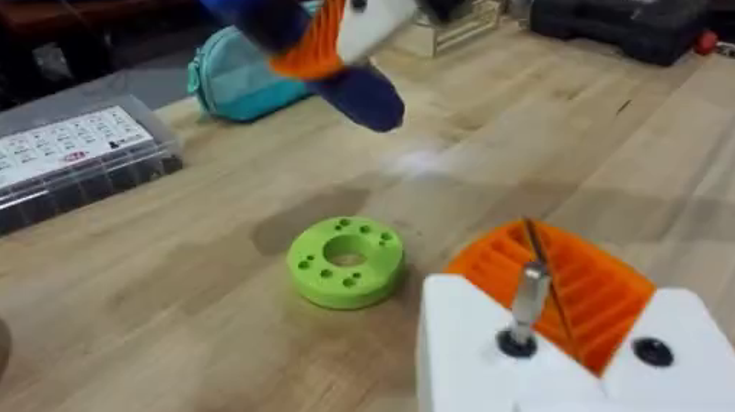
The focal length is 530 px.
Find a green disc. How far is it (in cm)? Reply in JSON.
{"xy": [346, 258], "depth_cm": 42.4}
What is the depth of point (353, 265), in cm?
41.7
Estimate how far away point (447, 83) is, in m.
0.71
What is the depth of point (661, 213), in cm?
48.5
